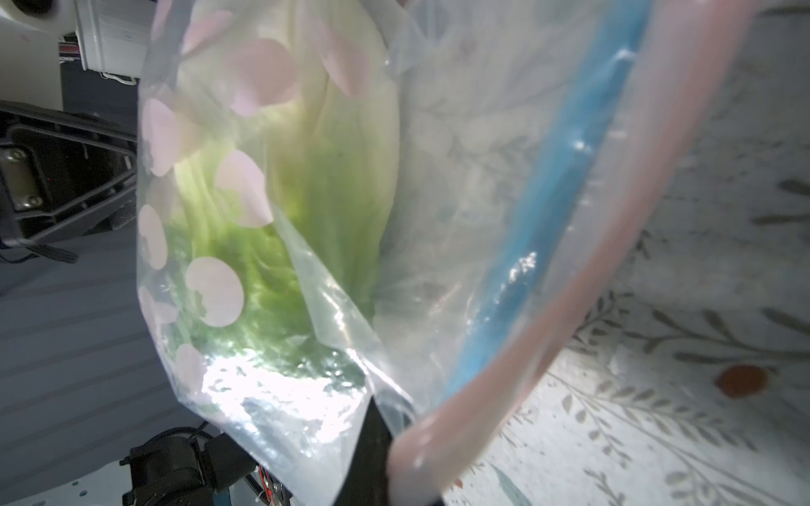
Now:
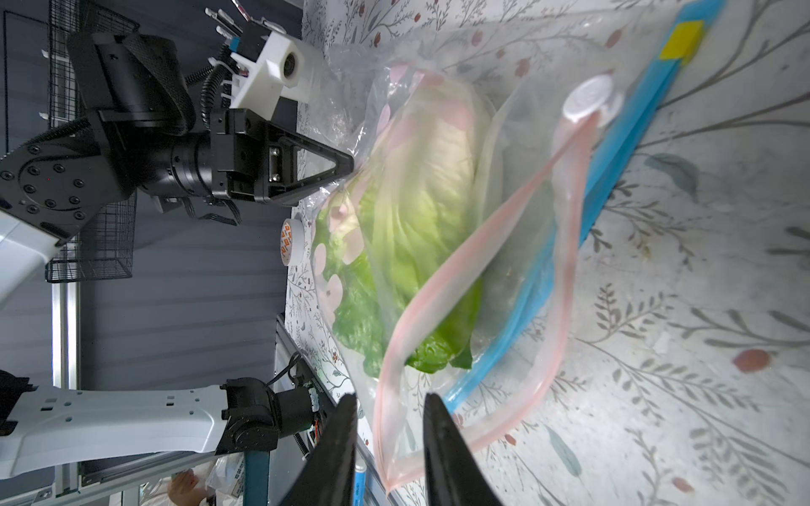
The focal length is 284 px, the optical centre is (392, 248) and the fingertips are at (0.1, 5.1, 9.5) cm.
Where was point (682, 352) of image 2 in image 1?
[646, 371]
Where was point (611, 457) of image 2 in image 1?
[572, 503]
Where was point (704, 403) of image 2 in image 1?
[681, 438]
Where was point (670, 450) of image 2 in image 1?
[642, 499]
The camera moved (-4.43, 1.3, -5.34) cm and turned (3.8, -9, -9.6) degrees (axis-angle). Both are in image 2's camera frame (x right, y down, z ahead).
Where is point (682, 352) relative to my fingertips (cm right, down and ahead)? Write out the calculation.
Match in image 1: (646, 371)
Lens distortion: small
With the camera's turn undone = (646, 371) rotated by (-3.8, 9, 9.6) degrees = (720, 473)
Disparity in y = 473 - 352 = 121 px
Pixels from centre = 473 - 248 = 225 px
Depth = (focal length * move down - pixels from centre * move ahead) / disparity = (284 * 1.3 - 225 * (-5.34)) / 121 = (369.2 - (-1201.5)) / 121 = 1570.7 / 121 = 13.0 cm
Right of the camera: about 13.3 cm
Down from the camera: about 4.4 cm
From the fingertips = (right, down, depth) - fingertips = (13.3, 4.4, 13.0) - (0.1, 5.1, 9.5) = (13.2, -0.7, 3.5) cm
Would closing now pinch that exact spot? no
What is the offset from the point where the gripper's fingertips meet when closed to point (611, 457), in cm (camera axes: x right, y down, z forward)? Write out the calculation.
Match in image 1: (572, 503)
Lens distortion: small
With the camera's turn undone = (572, 503) rotated by (-3.8, 9, 9.6) degrees = (600, 609)
Disparity in y = 609 - 457 = 152 px
Pixels from centre = 609 - 248 = 361 px
Depth = (focal length * move down - pixels from centre * move ahead) / disparity = (284 * 1.3 - 361 * (-5.34)) / 152 = (369.2 - (-1927.74)) / 152 = 2296.94 / 152 = 15.1 cm
Right of the camera: about 11.7 cm
Down from the camera: about 10.4 cm
From the fingertips = (right, down, depth) - fingertips = (11.7, 10.4, 15.1) - (0.1, 5.1, 9.5) = (11.6, 5.3, 5.6) cm
Would closing now pinch that exact spot? no
